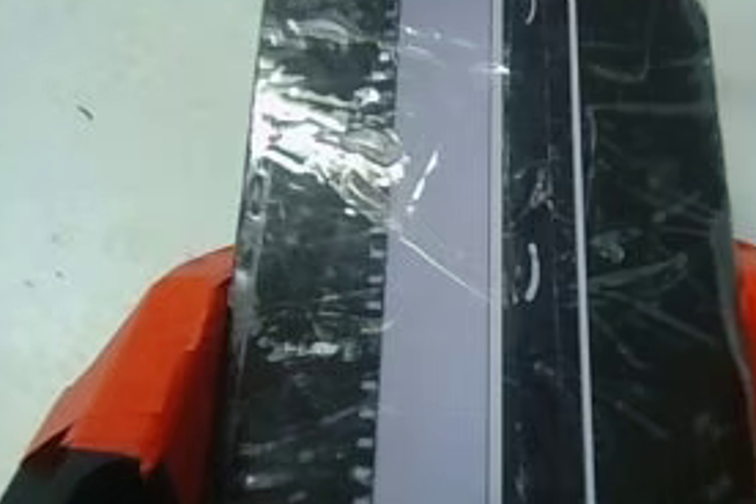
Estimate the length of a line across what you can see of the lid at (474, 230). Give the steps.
Physical size ≈ 6.3 cm
Opposite edges: (238, 227), (726, 235)
Size in pixels = √((726 - 238)² + (235 - 227)²) = 488 px
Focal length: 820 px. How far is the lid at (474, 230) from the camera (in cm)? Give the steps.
Depth = focal length · physical size / size in pixels = 820 · 6.3 / 488 = 10.6 cm
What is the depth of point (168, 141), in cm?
13.4
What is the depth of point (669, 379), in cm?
9.8
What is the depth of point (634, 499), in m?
0.093
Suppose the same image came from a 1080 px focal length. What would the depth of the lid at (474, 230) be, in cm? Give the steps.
Depth = focal length · physical size / size in pixels = 1080 · 6.3 / 488 = 13.9 cm
